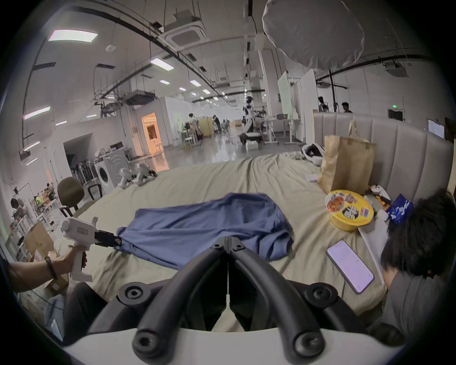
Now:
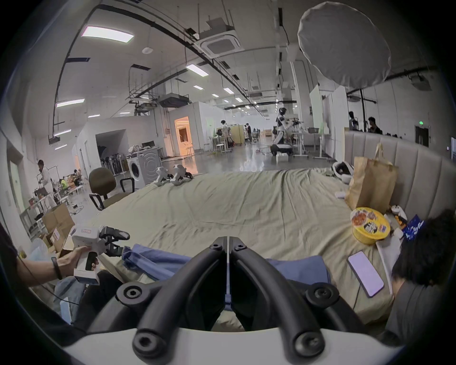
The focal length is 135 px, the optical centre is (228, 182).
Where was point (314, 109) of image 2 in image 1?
[282, 96]
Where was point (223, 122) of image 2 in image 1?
[191, 115]
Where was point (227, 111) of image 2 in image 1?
[195, 103]
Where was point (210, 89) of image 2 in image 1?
[177, 83]
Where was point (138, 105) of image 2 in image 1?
[104, 106]
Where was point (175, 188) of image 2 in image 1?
[138, 189]
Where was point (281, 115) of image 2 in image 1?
[248, 103]
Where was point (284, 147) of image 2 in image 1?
[254, 135]
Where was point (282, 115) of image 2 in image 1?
[248, 103]
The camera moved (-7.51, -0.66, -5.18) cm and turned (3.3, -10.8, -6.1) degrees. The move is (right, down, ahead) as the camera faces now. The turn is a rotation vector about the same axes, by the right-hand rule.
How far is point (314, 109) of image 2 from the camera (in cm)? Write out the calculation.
Match in image 1: (282, 96)
Lens distortion: too large to triangulate
Depth by eye ≈ 339.2 cm
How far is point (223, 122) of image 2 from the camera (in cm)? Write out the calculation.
Match in image 1: (191, 115)
Lens distortion: too large to triangulate
Depth by eye ≈ 673.4 cm
